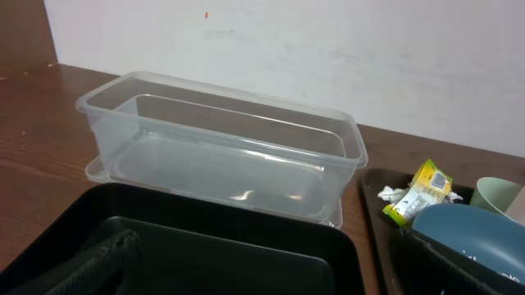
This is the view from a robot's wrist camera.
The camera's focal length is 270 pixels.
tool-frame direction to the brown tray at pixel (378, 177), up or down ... Down
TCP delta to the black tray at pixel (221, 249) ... Left: 2 inches, then down: 6 inches, then forward: 5 inches
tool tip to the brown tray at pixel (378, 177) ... 15 inches
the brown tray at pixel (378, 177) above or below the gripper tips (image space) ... Above
